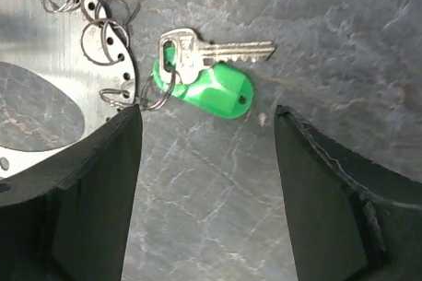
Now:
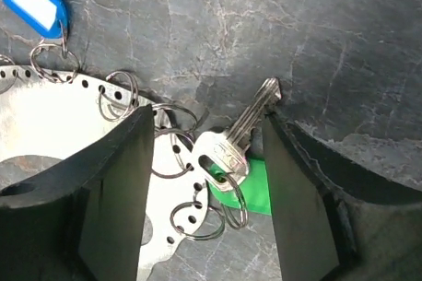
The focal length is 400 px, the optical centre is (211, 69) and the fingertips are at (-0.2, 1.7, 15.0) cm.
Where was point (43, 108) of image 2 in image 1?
out of view
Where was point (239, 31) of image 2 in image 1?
out of view
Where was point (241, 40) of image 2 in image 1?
out of view
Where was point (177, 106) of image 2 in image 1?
[113, 2]
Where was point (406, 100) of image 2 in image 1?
out of view
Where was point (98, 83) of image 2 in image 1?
out of view
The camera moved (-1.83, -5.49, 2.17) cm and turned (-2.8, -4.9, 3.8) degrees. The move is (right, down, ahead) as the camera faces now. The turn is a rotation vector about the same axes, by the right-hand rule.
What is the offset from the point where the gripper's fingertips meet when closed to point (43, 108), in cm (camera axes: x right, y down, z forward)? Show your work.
In image 1: out of view, so can't triangulate
Depth by eye ≈ 20.6 cm
Right of the camera = (x - centre x) · depth / focal length = (43 - 211) · 20.6 / 400 = -8.7 cm
Down from the camera = (y - centre y) · depth / focal length = (108 - 69) · 20.6 / 400 = 2.0 cm
From the fingertips = (right, down, depth) - fingertips = (-8.7, 2.0, 20.6) - (-0.2, 1.7, 15.0) = (-8.5, 0.3, 5.6) cm
Between the fingers? no
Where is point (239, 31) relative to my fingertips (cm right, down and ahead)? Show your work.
In image 1: out of view, so can't triangulate
Depth by eye ≈ 15.3 cm
Right of the camera = (x - centre x) · depth / focal length = (239 - 211) · 15.3 / 400 = 1.1 cm
Down from the camera = (y - centre y) · depth / focal length = (31 - 69) · 15.3 / 400 = -1.5 cm
From the fingertips = (right, down, depth) - fingertips = (1.1, -1.5, 15.3) - (-0.2, 1.7, 15.0) = (1.3, -3.2, 0.3) cm
Between the fingers? no
